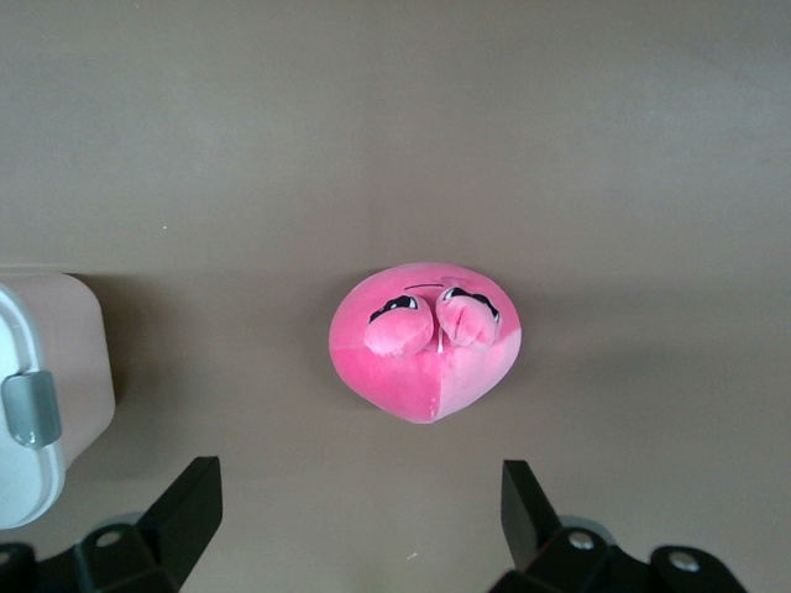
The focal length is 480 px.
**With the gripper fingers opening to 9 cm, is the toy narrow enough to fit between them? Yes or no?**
No.

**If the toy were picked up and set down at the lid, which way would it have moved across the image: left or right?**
Left.

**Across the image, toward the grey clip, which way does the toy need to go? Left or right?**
Left.

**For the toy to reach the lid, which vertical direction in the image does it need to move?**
Down.

